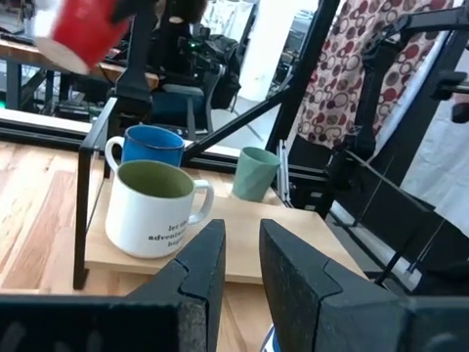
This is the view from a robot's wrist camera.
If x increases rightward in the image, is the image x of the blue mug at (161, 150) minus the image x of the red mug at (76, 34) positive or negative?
Positive.
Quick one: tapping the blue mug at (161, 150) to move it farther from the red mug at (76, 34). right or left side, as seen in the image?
Left.
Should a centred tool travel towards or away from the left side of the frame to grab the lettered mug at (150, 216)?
Towards.
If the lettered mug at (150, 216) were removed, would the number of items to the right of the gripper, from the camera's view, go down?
No.
